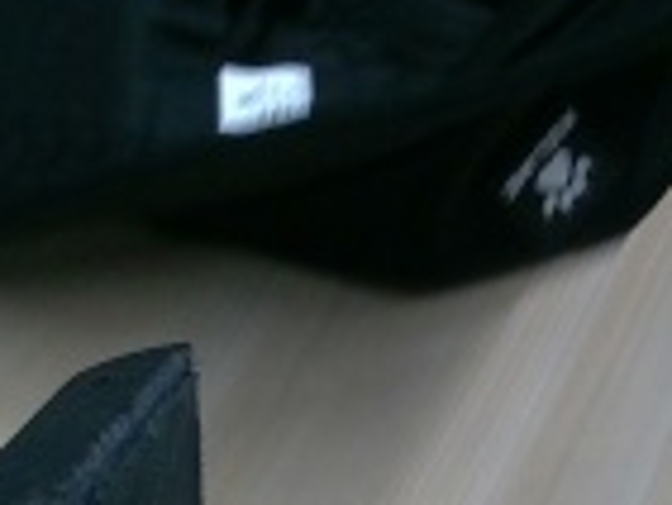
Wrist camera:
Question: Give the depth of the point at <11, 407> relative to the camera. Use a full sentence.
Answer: The point at <11, 407> appears at a camera distance of 25.9 centimeters.

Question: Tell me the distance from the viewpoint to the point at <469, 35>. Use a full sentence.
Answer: From the lens, the point at <469, 35> is about 33.1 centimeters away.

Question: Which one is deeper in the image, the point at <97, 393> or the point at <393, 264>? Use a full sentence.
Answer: In terms of distance to the camera, between the point at <393, 264> and the point at <97, 393> the larger belongs to the point at <393, 264>.

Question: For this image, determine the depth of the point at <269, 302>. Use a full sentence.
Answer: From the viewpoint of this photo, the point at <269, 302> is 27.7 centimeters away.

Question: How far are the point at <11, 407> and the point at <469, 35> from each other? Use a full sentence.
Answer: The distance of the point at <11, 407> from the point at <469, 35> is about 17.6 centimeters.

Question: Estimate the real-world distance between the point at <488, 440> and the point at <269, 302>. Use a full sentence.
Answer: The Euclidean distance from the point at <488, 440> to the point at <269, 302> measures 7.1 centimeters.

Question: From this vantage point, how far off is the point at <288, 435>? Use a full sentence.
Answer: In this image, the depth of the point at <288, 435> is roughly 24.9 centimeters.

